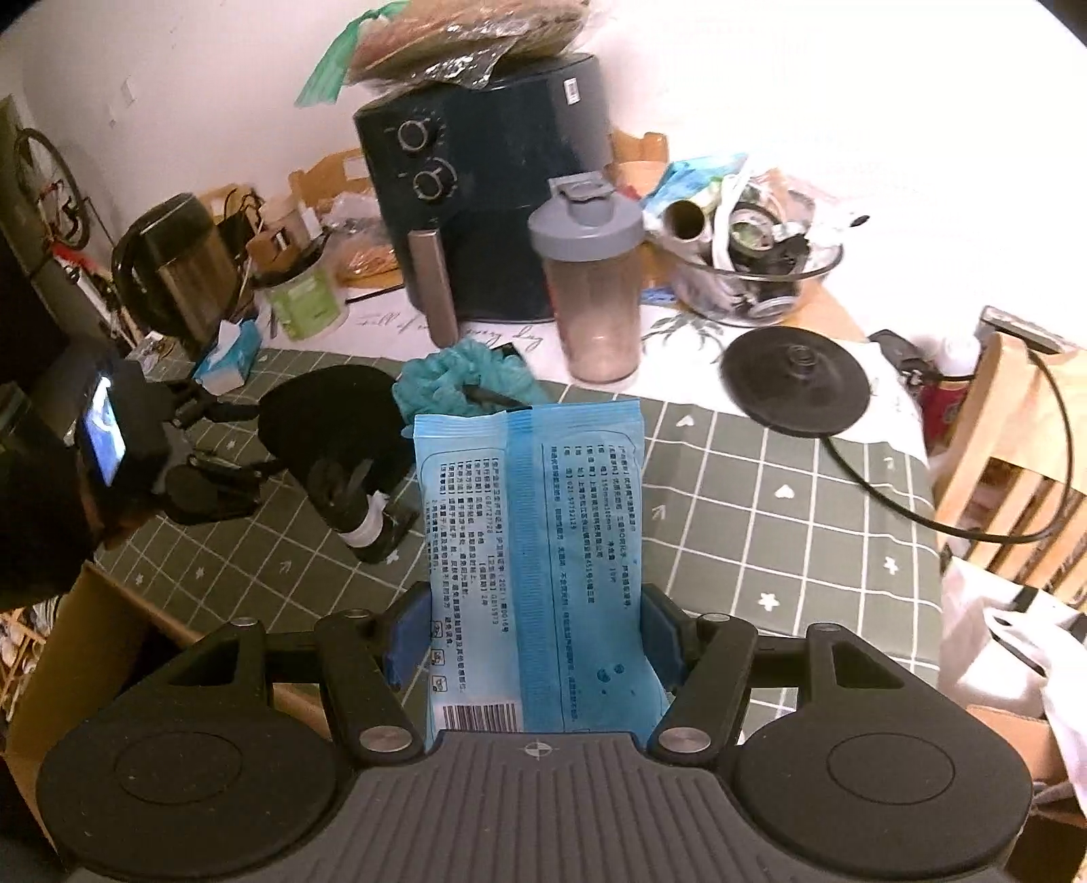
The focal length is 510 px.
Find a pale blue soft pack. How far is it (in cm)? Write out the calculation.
Pixel: (530, 498)
Opposite edges: (431, 579), (641, 570)
Apparent span = √((641 − 431)² + (579 − 570)²) = 210 px
Real span ≈ 5.7 cm
Depth = focal length × real span / apparent span = 510 × 5.7 / 210 = 13.8 cm
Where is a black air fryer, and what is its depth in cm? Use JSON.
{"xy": [462, 164], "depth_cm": 39.0}
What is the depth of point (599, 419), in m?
0.140
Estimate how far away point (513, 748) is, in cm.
6.0
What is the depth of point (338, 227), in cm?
69.8
